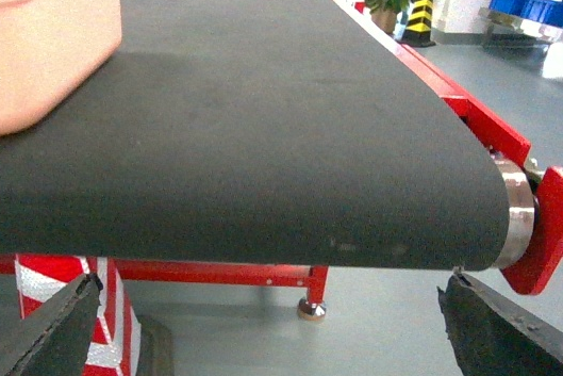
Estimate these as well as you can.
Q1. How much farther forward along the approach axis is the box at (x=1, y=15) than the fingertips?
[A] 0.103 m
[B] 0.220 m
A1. [B] 0.220 m

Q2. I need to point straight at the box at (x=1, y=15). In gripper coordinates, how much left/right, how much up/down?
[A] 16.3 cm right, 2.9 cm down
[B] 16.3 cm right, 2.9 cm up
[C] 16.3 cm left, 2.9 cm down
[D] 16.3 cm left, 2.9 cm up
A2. [D] 16.3 cm left, 2.9 cm up

